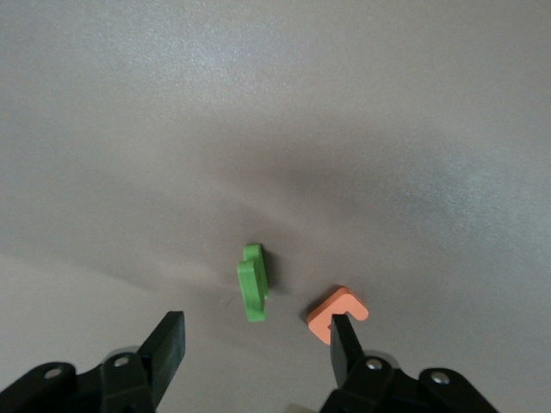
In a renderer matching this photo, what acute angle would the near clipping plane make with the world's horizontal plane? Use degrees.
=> 16°
